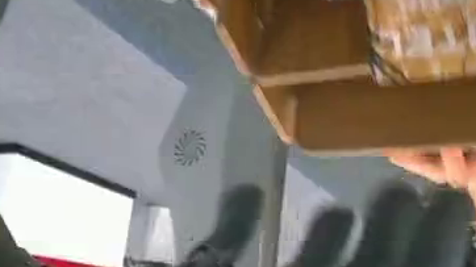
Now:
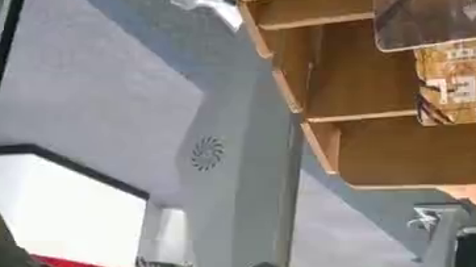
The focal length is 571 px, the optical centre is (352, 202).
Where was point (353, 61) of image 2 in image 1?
[304, 22]
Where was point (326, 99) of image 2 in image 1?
[277, 60]
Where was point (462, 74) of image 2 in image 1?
[415, 24]
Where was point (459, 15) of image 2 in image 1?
out of view
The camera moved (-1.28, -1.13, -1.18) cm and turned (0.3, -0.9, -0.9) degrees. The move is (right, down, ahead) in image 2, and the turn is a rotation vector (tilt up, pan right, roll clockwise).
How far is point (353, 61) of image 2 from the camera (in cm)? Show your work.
Same point in image 1: (304, 22)
Lens distortion: small
Without the rotation = (304, 22) rotated by (-0.3, 0.9, 0.9) degrees = (316, 25)
Parallax in x = 316 - 353 = -37 px
Pixels from centre = 316 - 352 = -36 px
Depth = (focal length · move right - pixels from centre · move ahead) / parallax = (571 · (-1.28) - (-36) · (-1.18)) / (-37) = (-730.88 - 42.48) / (-37) = -773.36 / (-37) = 20.9 cm
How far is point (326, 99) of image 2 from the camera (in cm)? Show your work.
Same point in image 1: (277, 60)
Lens distortion: small
Without the rotation = (277, 60) rotated by (-0.3, 0.9, 0.9) degrees = (288, 62)
Parallax in x = 288 - 326 = -38 px
Pixels from centre = 288 - 352 = -64 px
Depth = (focal length · move right - pixels from centre · move ahead) / parallax = (571 · (-1.28) - (-64) · (-1.18)) / (-38) = (-730.88 - 75.52) / (-38) = -806.4 / (-38) = 21.2 cm
